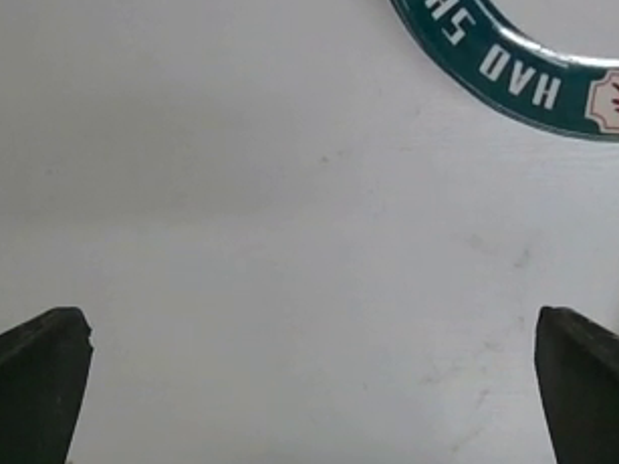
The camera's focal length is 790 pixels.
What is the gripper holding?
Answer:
Nothing; its jaws are open and empty.
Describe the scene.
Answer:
A pale, slightly marked surface fills most of the view. Part of a round, glossy item with a dark green rim and white lettering enters at the top right. Two dark gripper fingers show at the lower left and right corners.
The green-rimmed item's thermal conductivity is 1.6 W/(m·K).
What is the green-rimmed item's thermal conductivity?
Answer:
1.6 W/(m·K)
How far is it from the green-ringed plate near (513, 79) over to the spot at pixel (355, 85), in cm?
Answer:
5.7cm.
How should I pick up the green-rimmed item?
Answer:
Grip its rim gently and keep it level.
